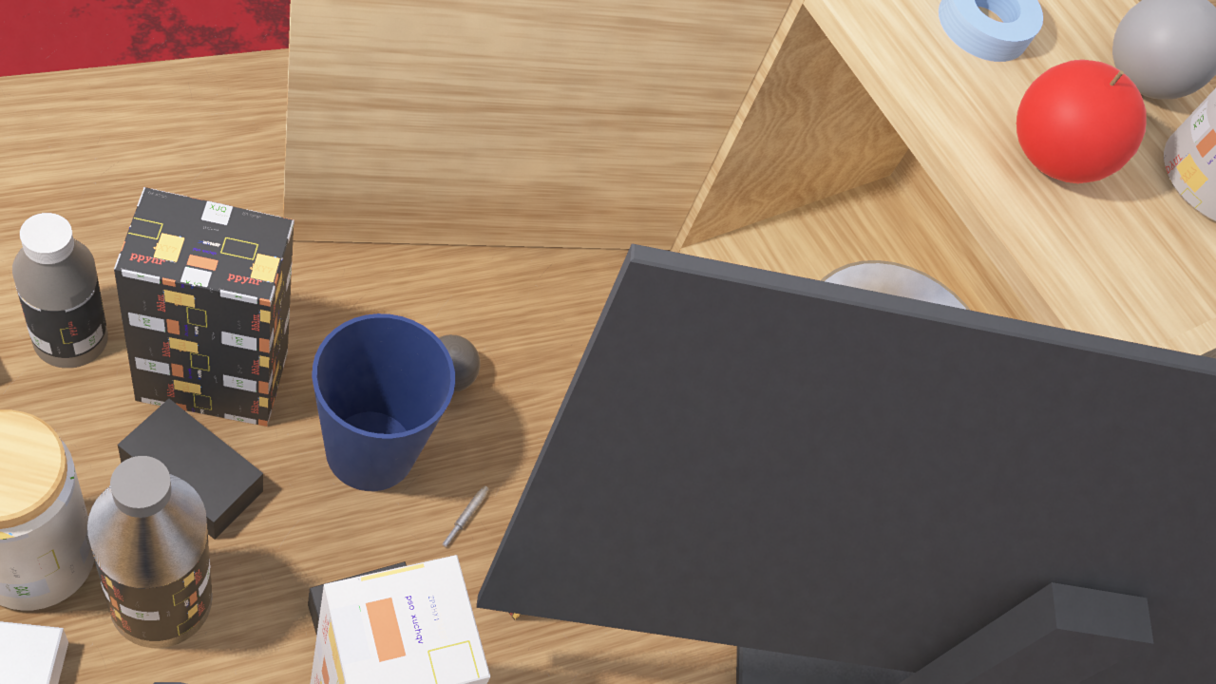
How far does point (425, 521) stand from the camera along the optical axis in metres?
0.918

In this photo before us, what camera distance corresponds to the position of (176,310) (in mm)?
803

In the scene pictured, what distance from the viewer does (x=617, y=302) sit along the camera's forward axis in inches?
19.21

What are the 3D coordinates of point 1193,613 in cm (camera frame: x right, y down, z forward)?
(31.8, 14.7, 71.0)

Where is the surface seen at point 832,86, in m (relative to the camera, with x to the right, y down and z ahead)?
(0.165, -0.187, 0.958)

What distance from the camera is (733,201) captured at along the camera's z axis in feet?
3.427

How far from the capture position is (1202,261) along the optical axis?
0.779 meters

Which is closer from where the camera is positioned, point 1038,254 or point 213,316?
point 1038,254

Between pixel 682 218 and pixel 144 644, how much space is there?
50.7 centimetres

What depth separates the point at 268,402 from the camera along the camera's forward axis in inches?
35.27

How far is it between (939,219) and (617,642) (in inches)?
18.77

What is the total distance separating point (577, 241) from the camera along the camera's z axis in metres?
1.055

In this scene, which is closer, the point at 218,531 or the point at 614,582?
the point at 614,582

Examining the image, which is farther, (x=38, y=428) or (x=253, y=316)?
(x=253, y=316)

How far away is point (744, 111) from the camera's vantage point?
929 mm

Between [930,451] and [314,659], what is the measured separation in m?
0.409

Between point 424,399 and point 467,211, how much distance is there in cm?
17.0
